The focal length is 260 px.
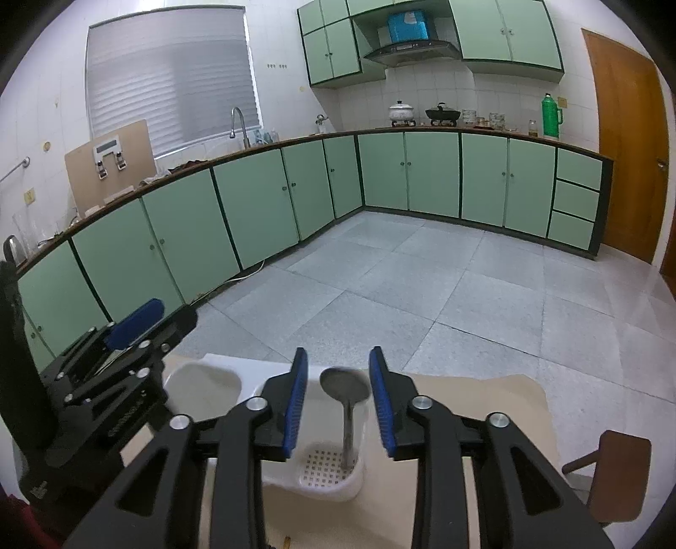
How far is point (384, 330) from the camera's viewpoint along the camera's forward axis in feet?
3.516

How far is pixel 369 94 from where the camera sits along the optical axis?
2.160 metres

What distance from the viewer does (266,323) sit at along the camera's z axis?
3.972 ft

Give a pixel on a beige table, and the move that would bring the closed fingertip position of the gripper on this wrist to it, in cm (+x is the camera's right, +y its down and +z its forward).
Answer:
(499,406), offset (17.4, 9.2, 9.2)

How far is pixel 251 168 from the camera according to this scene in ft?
4.548

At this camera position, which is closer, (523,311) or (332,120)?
(523,311)

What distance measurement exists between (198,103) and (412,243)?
6.325 feet

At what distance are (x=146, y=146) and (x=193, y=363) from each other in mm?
1548

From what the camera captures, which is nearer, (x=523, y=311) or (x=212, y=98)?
(x=523, y=311)

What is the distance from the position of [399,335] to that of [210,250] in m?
1.117

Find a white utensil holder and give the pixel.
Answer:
(321,482)

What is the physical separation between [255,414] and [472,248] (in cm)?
175.5

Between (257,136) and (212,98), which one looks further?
(257,136)

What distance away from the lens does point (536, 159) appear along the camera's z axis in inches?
47.21

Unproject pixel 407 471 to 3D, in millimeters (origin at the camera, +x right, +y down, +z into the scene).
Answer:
(64, 169, 190)

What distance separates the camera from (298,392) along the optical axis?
9.2cm

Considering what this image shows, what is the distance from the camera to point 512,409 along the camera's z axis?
213 mm

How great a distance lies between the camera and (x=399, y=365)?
902 mm

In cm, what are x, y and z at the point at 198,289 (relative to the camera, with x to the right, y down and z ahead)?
(-81.5, 0.6, 136.3)
